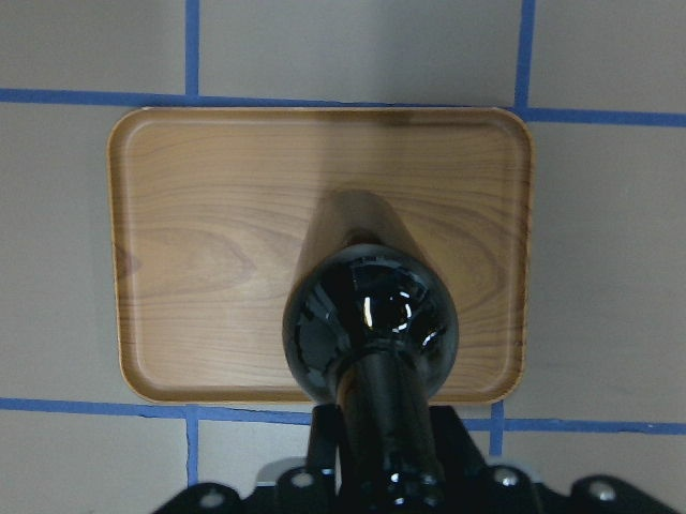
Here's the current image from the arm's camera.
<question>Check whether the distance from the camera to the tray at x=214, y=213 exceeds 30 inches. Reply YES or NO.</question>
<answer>NO</answer>
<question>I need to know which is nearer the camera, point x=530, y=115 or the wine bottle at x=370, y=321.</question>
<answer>wine bottle at x=370, y=321</answer>
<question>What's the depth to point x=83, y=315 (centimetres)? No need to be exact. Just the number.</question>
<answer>39</answer>
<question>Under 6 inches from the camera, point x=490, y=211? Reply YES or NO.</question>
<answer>NO</answer>
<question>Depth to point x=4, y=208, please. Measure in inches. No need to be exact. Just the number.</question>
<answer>15</answer>
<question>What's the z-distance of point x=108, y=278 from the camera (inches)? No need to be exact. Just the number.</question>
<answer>15</answer>
